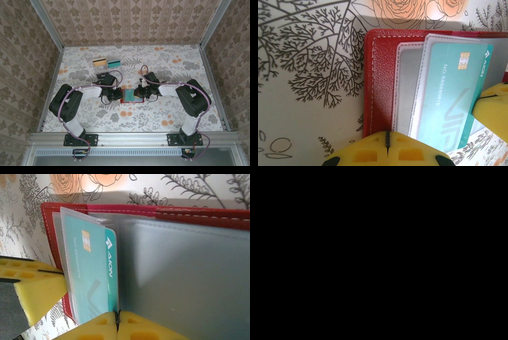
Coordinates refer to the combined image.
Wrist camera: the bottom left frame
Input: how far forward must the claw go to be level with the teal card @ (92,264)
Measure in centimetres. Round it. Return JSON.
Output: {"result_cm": 2}
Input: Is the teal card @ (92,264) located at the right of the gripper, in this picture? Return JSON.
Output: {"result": false}
